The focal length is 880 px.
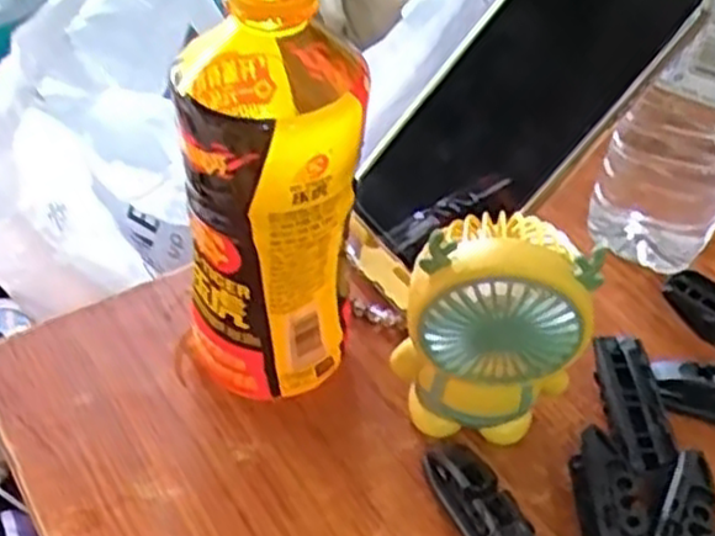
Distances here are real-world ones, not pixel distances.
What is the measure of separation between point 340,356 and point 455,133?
4.51 inches

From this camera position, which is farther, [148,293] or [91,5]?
[91,5]

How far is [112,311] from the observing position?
424 mm

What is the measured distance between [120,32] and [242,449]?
54.9 cm

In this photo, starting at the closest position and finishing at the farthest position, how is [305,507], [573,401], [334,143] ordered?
[334,143]
[305,507]
[573,401]

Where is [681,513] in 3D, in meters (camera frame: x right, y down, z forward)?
(0.124, 0.095, 0.344)

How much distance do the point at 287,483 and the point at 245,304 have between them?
77 mm

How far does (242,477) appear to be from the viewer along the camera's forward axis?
36.4 cm

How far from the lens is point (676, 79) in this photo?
0.401 m

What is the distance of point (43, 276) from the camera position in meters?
0.492

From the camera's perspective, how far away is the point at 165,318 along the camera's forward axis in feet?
1.383

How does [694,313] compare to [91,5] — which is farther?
[91,5]

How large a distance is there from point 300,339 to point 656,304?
0.635 ft

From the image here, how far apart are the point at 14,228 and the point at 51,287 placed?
0.172ft

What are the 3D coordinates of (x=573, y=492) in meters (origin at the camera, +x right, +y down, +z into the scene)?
(0.090, 0.094, 0.371)

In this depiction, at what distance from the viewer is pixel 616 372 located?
398 millimetres

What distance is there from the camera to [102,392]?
0.389 m

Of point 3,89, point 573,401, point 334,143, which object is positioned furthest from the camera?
point 3,89

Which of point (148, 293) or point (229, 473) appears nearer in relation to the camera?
point (229, 473)

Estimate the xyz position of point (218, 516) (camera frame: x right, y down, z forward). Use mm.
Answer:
(-56, 101, 350)

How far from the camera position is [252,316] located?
1.176ft

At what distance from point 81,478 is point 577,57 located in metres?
0.272

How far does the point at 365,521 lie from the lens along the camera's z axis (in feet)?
1.159
